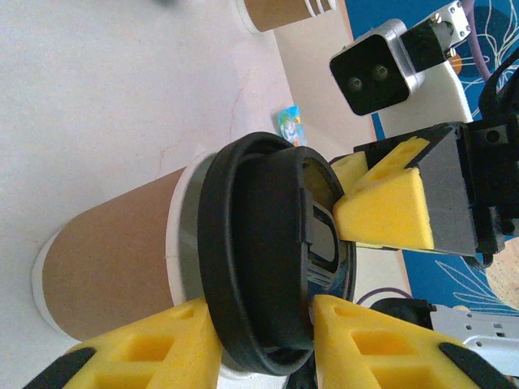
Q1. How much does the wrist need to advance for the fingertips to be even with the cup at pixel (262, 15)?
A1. roughly 42.6 cm

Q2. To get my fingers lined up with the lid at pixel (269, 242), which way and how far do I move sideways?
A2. 0.1 cm to the right

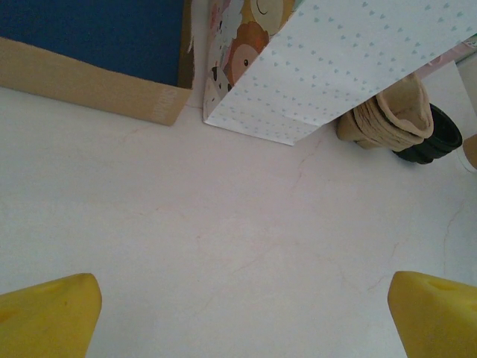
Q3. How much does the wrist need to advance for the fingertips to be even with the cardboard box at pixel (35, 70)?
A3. roughly 14.2 cm

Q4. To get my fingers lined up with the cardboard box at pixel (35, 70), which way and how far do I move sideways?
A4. 14.3 cm to the left

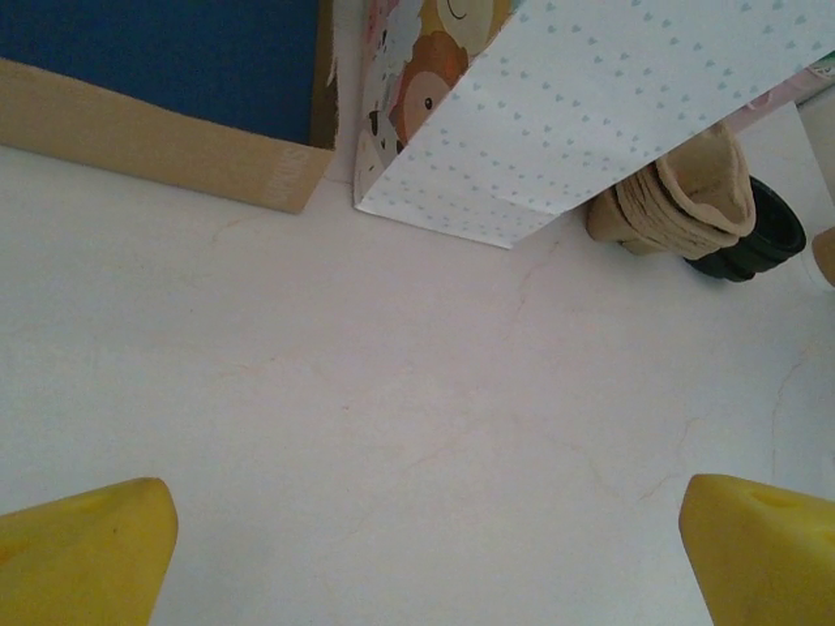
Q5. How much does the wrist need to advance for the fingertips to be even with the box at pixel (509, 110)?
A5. roughly 17.1 cm

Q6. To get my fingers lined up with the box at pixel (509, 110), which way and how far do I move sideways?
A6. 3.7 cm to the right

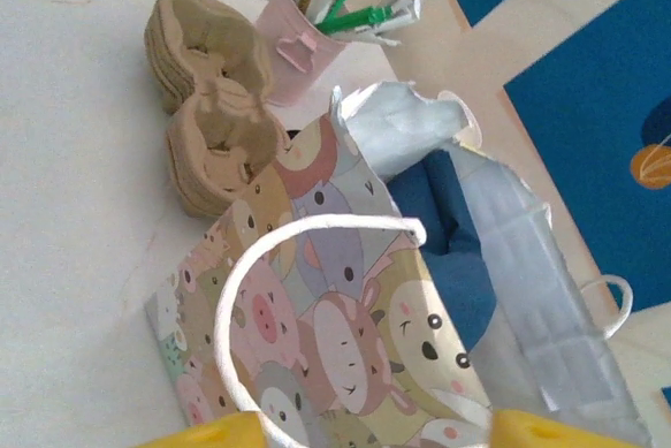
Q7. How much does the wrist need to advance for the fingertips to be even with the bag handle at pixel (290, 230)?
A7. roughly 6.2 cm

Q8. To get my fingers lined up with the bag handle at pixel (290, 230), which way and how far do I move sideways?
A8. 2.6 cm to the left

